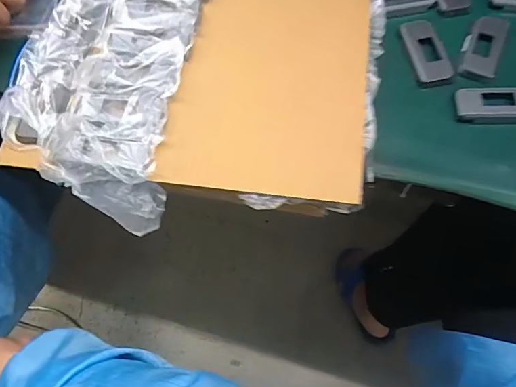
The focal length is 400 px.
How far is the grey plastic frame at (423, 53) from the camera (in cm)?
39.3
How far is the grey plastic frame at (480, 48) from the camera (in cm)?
39.3
